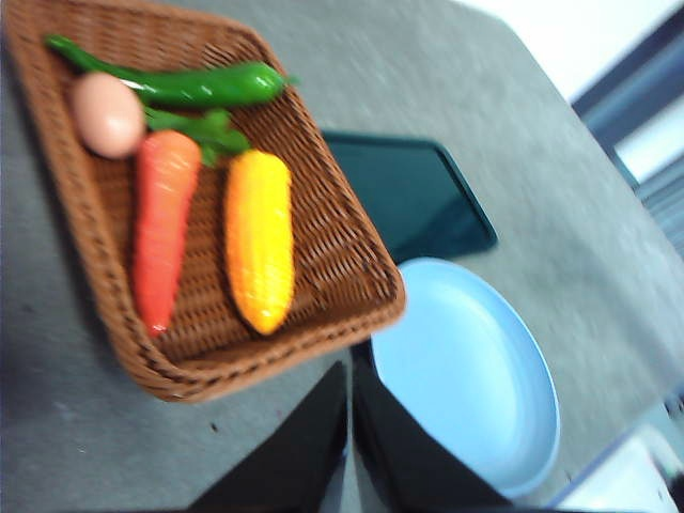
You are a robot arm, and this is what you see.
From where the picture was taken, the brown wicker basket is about 37 cm away.
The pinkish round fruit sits 31 cm from the camera.
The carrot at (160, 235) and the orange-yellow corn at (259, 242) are 6 cm apart.
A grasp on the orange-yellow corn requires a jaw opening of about 5 cm.
